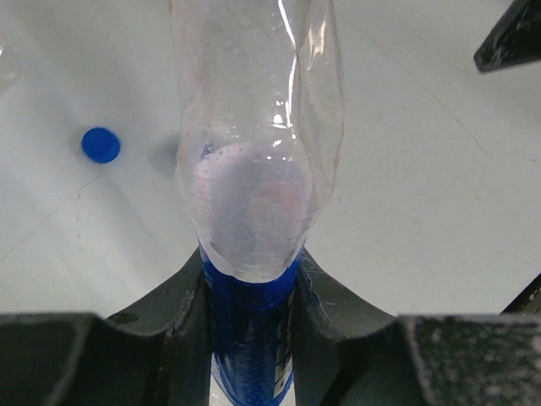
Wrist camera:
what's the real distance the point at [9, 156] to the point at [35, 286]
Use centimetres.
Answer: Estimated: 11.7 cm.
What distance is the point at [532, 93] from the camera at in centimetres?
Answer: Estimated at 34.7 cm.
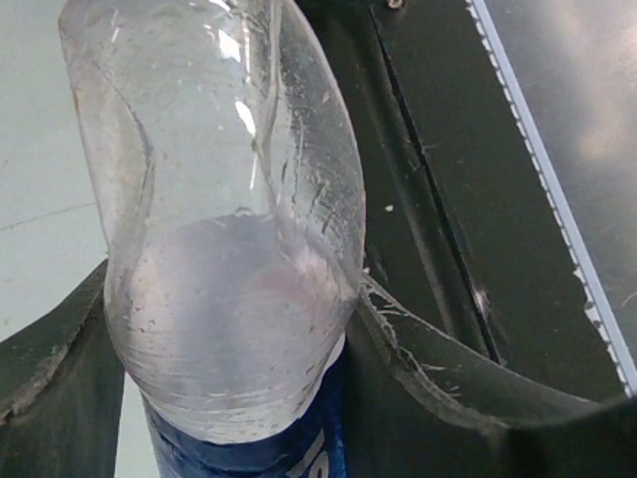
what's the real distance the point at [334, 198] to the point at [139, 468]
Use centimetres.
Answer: Estimated: 28.8 cm.
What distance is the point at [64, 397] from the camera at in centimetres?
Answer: Estimated at 8.2 cm.
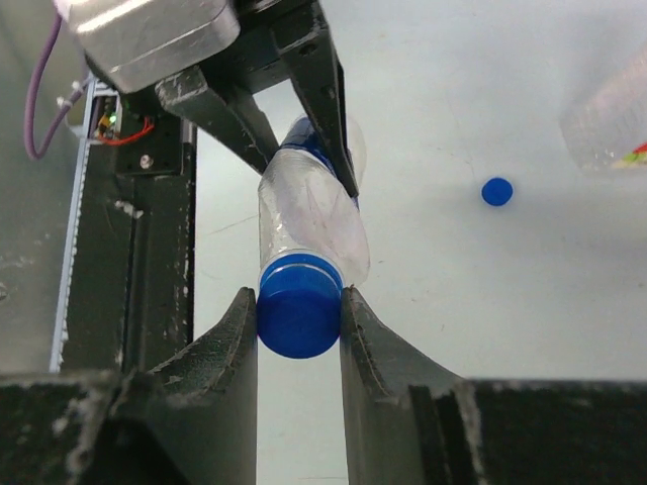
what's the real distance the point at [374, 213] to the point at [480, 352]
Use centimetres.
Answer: Estimated: 17.4 cm.
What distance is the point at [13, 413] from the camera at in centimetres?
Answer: Estimated at 3.2 cm.
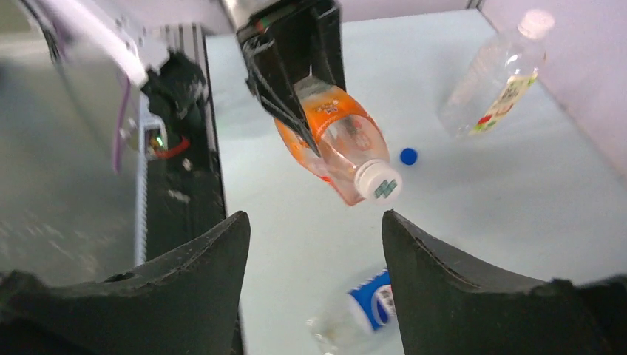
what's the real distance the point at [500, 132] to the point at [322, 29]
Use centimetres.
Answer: Estimated: 52.5 cm.
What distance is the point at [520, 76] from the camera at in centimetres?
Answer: Estimated at 46.3 cm.
